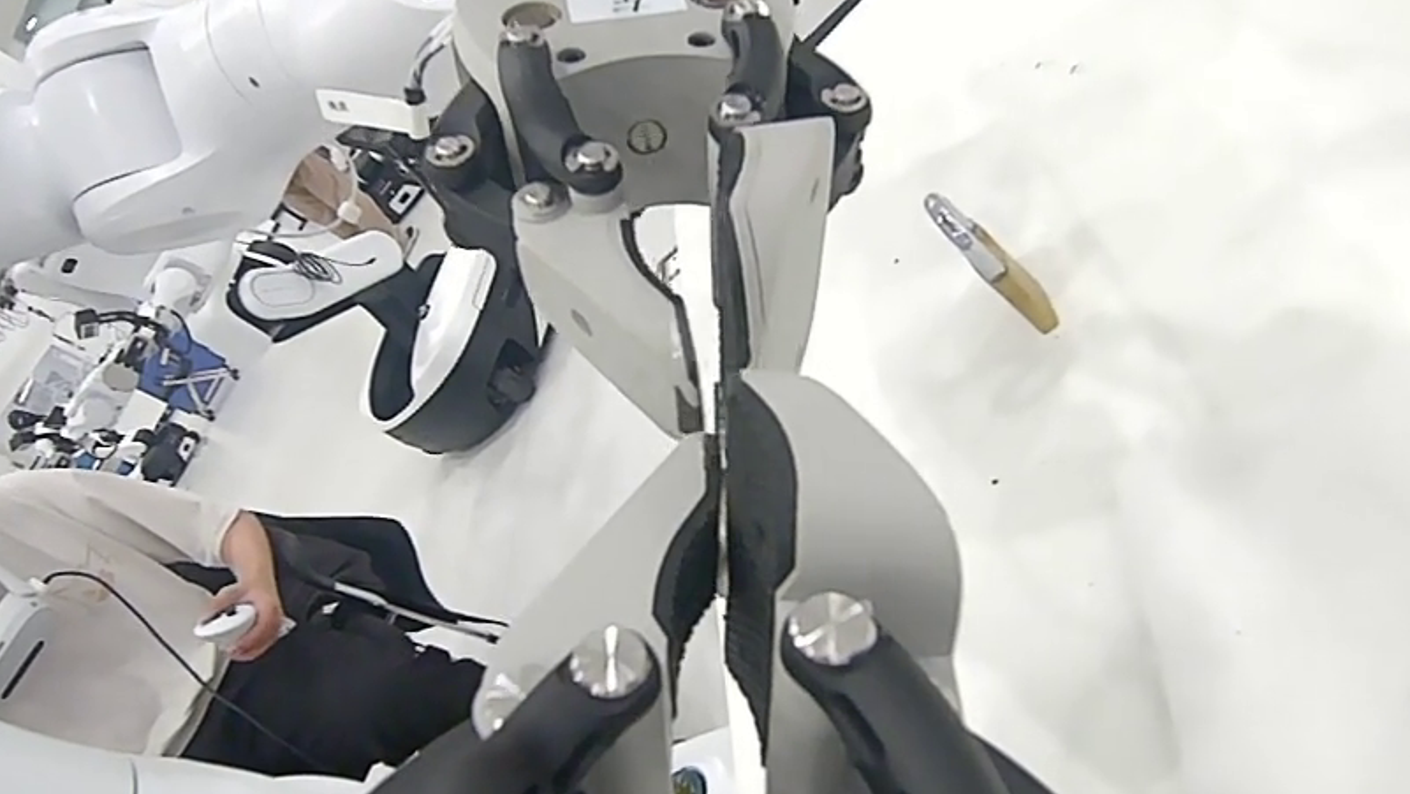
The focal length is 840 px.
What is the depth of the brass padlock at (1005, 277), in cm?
31.9
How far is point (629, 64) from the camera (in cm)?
16.7
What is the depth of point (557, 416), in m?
2.504
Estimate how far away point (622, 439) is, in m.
2.198
